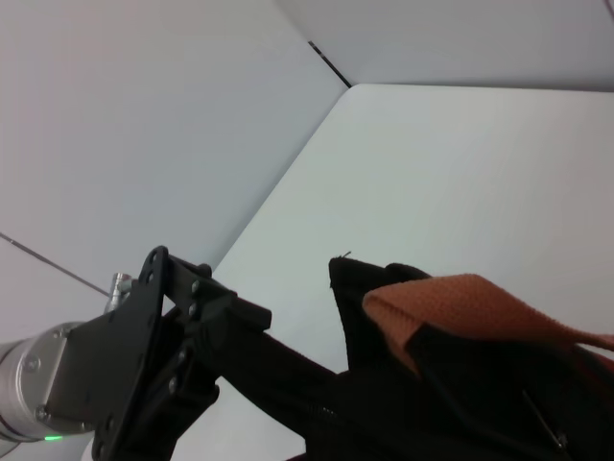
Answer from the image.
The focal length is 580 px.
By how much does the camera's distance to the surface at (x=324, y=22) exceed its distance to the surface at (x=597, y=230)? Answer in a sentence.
The distance from the camera to the surface at (x=324, y=22) minus the distance to the surface at (x=597, y=230) comes out to 0.28 m.
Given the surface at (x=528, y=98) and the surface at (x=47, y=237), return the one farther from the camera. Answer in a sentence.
For the surface at (x=528, y=98) versus the surface at (x=47, y=237), the deeper object is the surface at (x=47, y=237).
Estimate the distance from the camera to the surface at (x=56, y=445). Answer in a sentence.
The surface at (x=56, y=445) lies at roughly 0.73 m from the camera.
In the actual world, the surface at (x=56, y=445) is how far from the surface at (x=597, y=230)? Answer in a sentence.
Measured point to point, the surface at (x=56, y=445) and the surface at (x=597, y=230) are 0.66 m apart.
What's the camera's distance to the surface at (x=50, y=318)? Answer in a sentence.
The camera is separated from the surface at (x=50, y=318) by 0.69 m.
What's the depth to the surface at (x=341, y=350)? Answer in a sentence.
Judging by eye, the surface at (x=341, y=350) is 0.52 m from the camera.
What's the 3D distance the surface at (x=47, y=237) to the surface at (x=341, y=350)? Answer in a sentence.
Going straight from the surface at (x=47, y=237) to the surface at (x=341, y=350) covers 0.37 m.
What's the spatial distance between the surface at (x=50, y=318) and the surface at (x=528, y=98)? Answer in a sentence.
Taking depth into account, the surface at (x=50, y=318) and the surface at (x=528, y=98) are 0.58 m apart.
